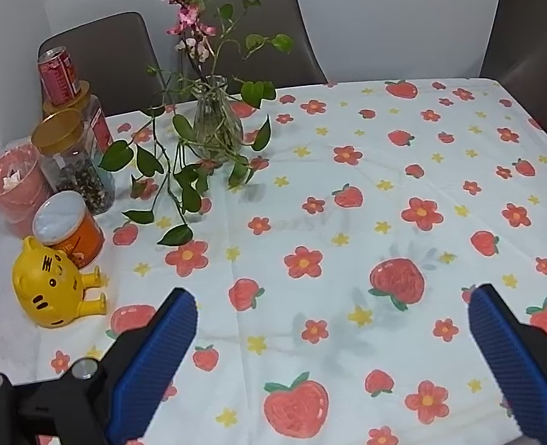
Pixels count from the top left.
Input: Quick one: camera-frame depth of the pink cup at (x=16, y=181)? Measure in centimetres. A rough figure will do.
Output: Roughly 54 centimetres
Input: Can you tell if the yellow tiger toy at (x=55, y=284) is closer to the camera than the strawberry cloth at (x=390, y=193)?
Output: Yep
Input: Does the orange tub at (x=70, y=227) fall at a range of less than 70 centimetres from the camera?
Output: Yep
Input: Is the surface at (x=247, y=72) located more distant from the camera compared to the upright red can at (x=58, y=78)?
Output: Yep
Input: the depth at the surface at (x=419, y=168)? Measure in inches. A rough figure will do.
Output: Roughly 25 inches
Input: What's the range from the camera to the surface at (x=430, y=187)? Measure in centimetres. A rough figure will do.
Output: Roughly 60 centimetres
